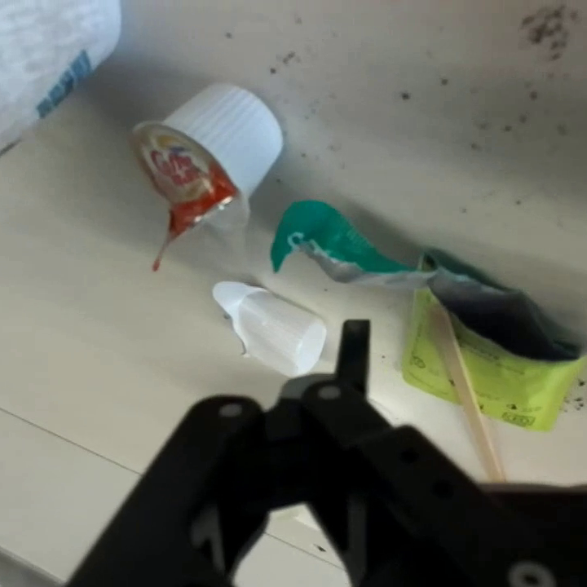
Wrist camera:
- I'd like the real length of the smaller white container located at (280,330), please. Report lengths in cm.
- 4.5 centimeters.
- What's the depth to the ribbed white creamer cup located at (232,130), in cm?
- 15.2 centimeters.
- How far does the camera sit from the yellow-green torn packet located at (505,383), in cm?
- 19.2 centimeters.
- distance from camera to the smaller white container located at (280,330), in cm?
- 22.1 centimeters.
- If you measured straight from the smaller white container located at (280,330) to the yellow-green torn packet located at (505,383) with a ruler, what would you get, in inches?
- 3.3 inches.
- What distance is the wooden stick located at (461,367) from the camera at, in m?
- 0.194 meters.
